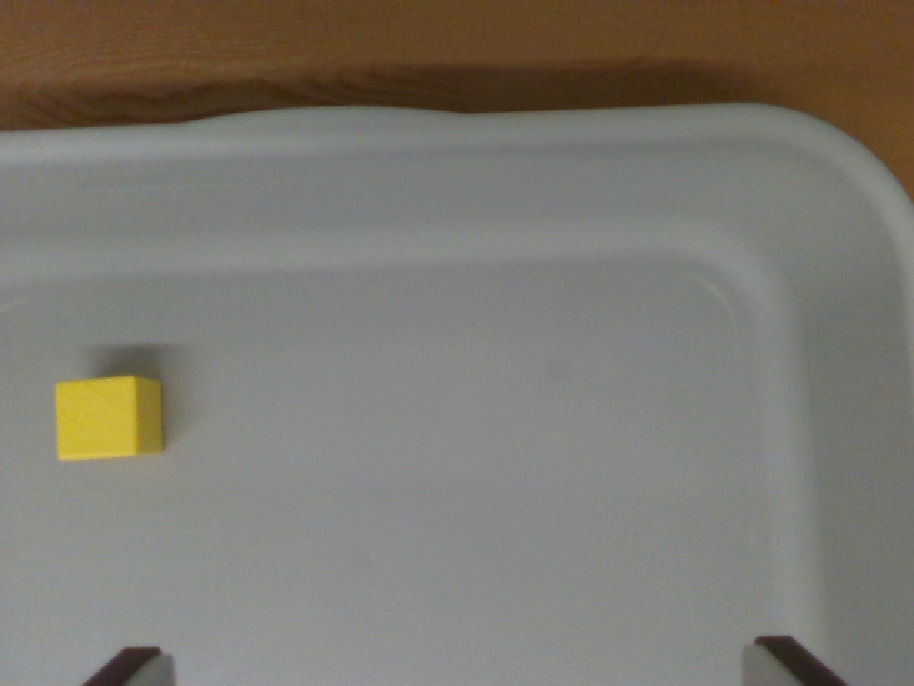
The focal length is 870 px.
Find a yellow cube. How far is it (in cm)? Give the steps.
Location: (109, 418)
Edges: (57, 420), (161, 414)
Apparent span = √((161 - 57)² + (420 - 414)²) = 104 px
Real span ≈ 5.6 cm
Depth = focal length × real span / apparent span = 870 × 5.6 / 104 = 46.8 cm
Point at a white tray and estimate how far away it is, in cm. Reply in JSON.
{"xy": [537, 393], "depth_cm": 53.2}
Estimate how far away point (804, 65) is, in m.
0.56
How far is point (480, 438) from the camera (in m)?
0.53
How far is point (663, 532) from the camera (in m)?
0.53
